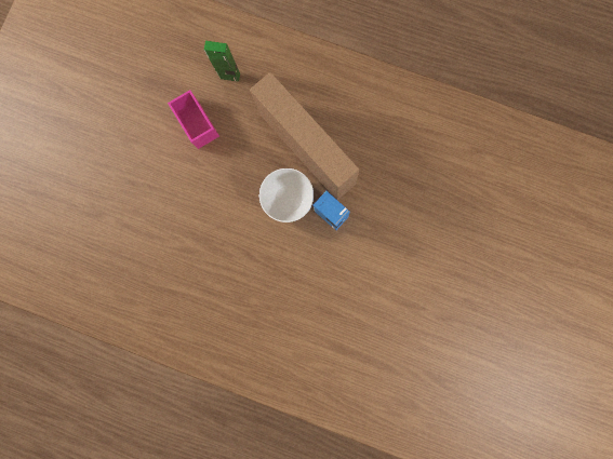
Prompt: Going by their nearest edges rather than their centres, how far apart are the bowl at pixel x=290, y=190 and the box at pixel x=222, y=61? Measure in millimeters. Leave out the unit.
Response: 186

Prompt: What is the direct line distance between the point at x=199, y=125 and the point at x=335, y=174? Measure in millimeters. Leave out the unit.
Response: 292

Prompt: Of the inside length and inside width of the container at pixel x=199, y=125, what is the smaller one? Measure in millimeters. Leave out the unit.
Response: 37

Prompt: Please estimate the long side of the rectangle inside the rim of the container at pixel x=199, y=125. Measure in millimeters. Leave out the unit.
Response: 73

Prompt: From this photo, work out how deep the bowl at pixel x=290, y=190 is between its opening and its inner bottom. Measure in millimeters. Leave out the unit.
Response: 42

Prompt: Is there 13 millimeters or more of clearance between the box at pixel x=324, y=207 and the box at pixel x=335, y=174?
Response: No

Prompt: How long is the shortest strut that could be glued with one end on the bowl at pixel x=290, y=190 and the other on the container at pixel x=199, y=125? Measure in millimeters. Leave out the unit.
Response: 122

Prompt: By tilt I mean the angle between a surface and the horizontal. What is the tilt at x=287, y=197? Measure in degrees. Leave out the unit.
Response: 0

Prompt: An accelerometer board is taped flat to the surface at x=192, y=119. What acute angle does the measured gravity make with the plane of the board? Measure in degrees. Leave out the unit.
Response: 90

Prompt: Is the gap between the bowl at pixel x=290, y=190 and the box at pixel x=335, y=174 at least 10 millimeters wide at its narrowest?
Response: Yes

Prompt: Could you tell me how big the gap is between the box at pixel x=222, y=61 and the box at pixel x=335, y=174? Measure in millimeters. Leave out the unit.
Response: 74

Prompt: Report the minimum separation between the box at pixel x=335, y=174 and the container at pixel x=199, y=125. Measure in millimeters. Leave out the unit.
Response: 81

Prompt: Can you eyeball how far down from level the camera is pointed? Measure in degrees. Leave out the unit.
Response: 84

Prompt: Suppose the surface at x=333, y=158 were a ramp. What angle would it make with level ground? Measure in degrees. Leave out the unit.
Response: 0

